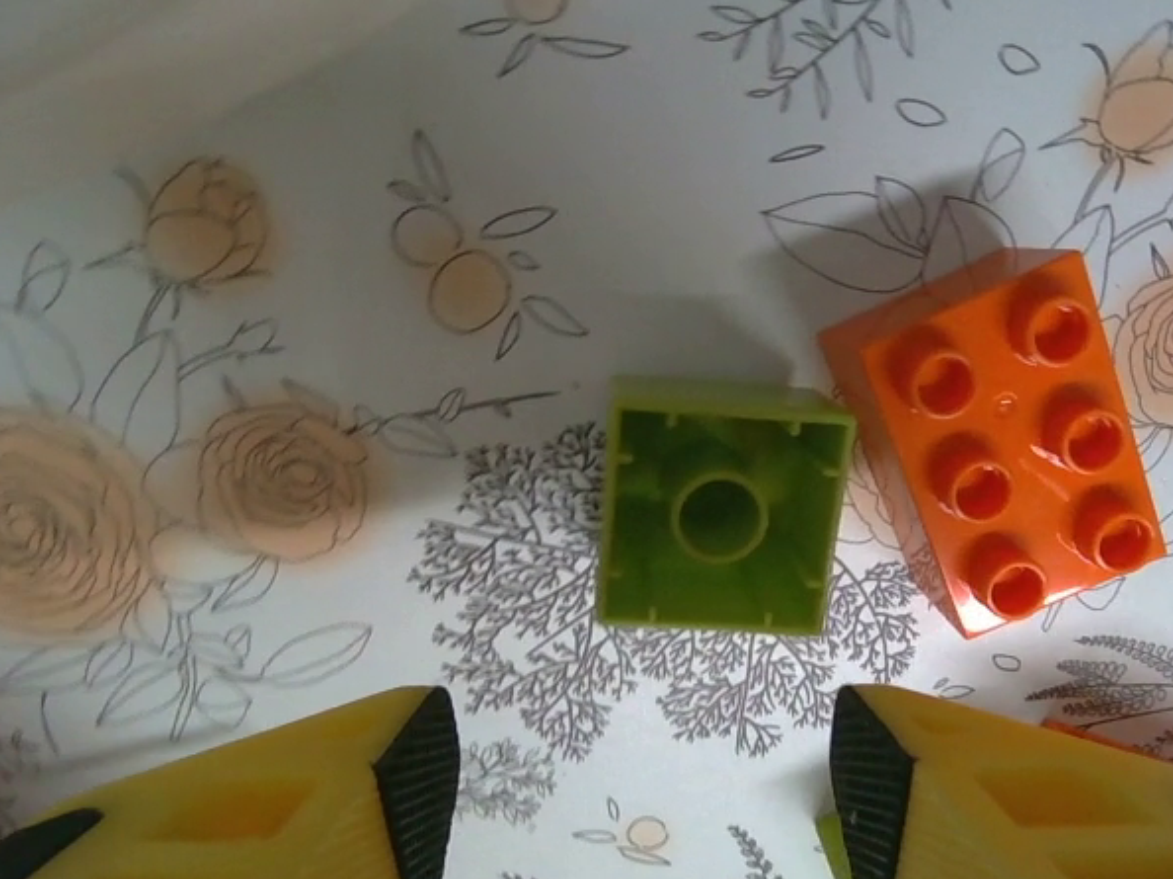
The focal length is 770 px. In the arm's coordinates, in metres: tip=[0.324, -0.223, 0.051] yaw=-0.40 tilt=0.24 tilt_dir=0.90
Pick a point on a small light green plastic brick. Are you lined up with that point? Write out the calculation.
Small light green plastic brick: at (721, 508)
Spot straight below the gripper: (627, 598)
Error right in the image ≈ 0.013 m
Error up in the image ≈ 0.021 m
Image right, in the arm's axes = (cos(yaw), sin(yaw)) = (cos(-0.40), sin(-0.40)) = (0.921, -0.389)
Image up, in the arm's axes = (-sin(yaw), cos(yaw)) = (0.389, 0.921)
Move = error right × image right + error up × image up = 0.013 × (0.921, -0.389) + 0.021 × (0.389, 0.921) = (0.020, 0.014) m
Target = tip + move = (0.324, -0.223) + (0.020, 0.014) = (0.344, -0.209) m
Distance to move = √(0.020² + 0.014²) = 0.024 m
Lined up (within 0.02 m)? 0.024 ≥ 0.02, so no
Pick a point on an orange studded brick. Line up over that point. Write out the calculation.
Orange studded brick: at (1008, 461)
Spot straight below the gripper: (627, 598)
Error right in the image ≈ 0.052 m
Error up in the image ≈ 0.028 m
Image right, in the arm's axes = (cos(yaw), sin(yaw)) = (cos(-0.40), sin(-0.40)) = (0.921, -0.389)
Image up, in the arm's axes = (-sin(yaw), cos(yaw)) = (0.389, 0.921)
Move = error right × image right + error up × image up = 0.052 × (0.921, -0.389) + 0.028 × (0.389, 0.921) = (0.059, 0.006) m
Target = tip + move = (0.324, -0.223) + (0.059, 0.006) = (0.383, -0.217) m
Distance to move = √(0.059² + 0.006²) = 0.059 m
Lined up before moving (within 0.02 m)? 0.059 ≥ 0.02, so no
